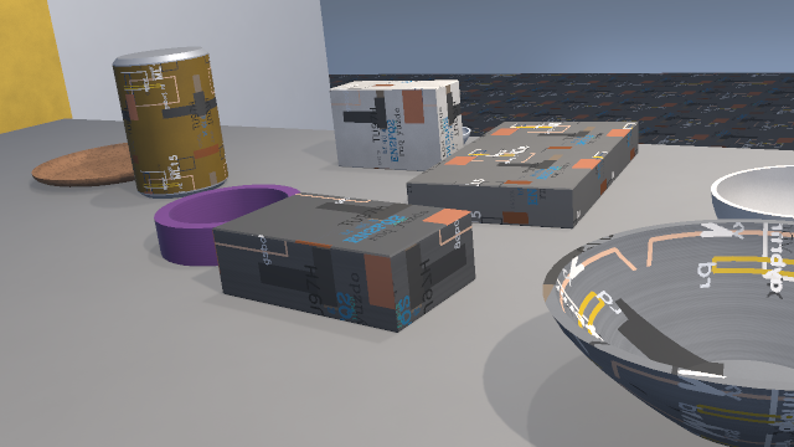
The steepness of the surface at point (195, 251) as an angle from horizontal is 90°.
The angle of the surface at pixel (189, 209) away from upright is 0°.
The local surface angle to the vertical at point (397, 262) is 0°.
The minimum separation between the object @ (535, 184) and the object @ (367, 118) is 23 mm.
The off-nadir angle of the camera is 72°.
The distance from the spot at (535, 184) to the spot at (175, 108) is 291 mm.
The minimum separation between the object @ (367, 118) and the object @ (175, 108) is 92 mm.
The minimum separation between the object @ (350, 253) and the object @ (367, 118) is 183 mm.
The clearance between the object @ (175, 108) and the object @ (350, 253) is 191 mm.
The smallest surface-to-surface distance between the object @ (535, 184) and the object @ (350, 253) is 74 mm.
